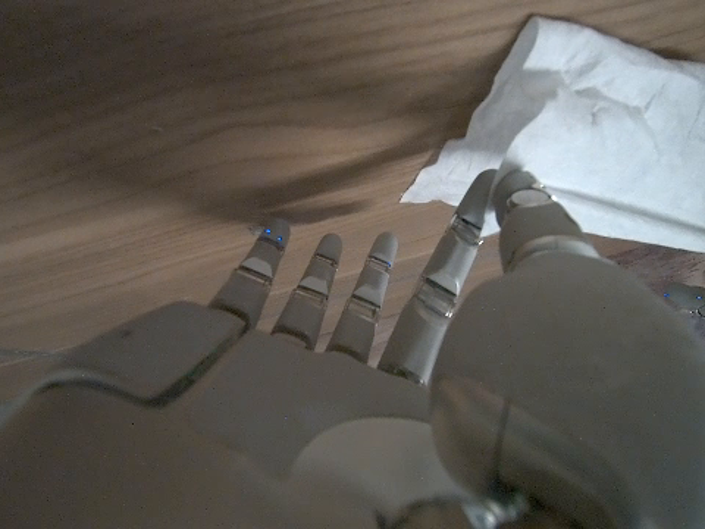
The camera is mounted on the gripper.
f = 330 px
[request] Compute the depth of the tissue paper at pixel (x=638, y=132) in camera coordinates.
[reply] About 14.0 cm.
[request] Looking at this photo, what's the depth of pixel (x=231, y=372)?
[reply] About 6.4 cm.
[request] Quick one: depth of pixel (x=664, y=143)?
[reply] About 14.9 cm.
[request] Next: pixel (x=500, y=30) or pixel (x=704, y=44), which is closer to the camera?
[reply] Pixel (x=500, y=30).
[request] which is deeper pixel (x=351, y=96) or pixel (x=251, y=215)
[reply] Pixel (x=251, y=215).
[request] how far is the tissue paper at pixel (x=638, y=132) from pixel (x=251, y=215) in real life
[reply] About 19.0 cm.
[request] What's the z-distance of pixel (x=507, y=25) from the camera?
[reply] About 11.3 cm.
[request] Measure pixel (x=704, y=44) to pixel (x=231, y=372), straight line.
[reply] About 22.9 cm.
